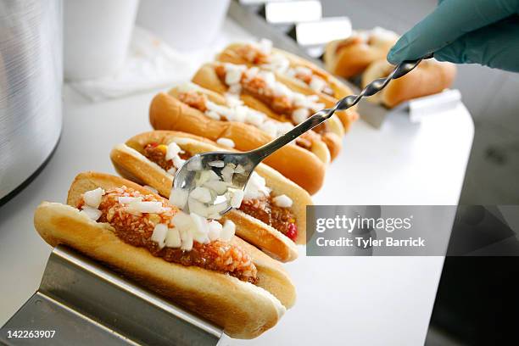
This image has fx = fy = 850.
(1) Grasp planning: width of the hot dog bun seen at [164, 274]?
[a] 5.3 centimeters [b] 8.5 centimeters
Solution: a
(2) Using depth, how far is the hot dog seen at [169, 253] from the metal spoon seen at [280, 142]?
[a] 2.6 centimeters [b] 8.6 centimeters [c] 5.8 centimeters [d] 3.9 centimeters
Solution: b
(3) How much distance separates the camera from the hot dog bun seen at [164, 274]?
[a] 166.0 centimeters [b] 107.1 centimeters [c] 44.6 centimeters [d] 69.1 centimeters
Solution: c
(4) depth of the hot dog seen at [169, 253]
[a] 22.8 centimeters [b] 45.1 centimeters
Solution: b
